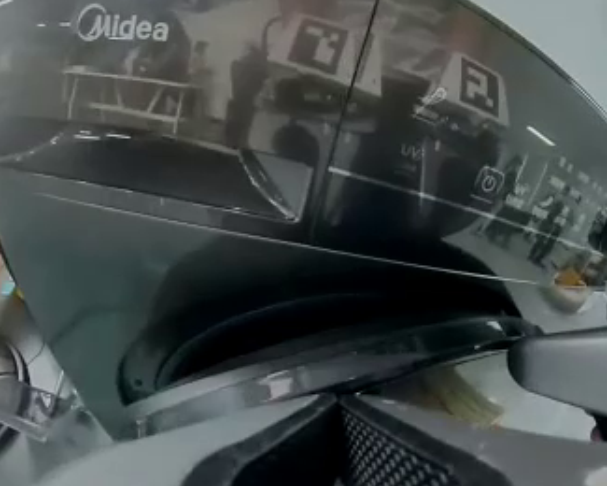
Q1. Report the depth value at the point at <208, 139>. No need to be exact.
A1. approx. 0.12 m

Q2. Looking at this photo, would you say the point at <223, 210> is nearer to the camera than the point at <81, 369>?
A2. yes

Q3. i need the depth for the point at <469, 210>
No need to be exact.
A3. approx. 0.14 m

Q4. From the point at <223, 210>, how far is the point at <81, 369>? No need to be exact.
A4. approx. 0.23 m

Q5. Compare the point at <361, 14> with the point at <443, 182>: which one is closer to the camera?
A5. the point at <361, 14>

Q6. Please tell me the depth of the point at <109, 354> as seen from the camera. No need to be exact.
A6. approx. 0.20 m

